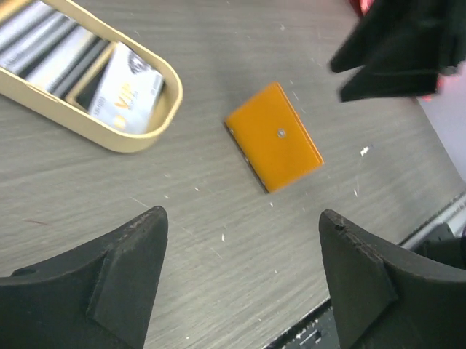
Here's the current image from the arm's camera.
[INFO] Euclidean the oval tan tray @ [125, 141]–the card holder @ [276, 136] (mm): 157
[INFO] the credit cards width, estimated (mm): 49
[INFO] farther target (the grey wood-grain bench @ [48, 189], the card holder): card holder
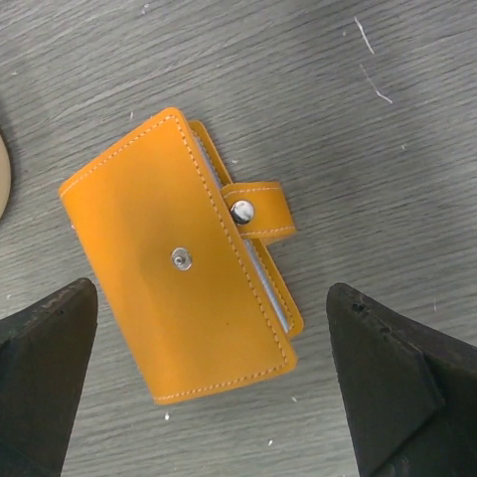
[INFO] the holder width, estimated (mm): 84
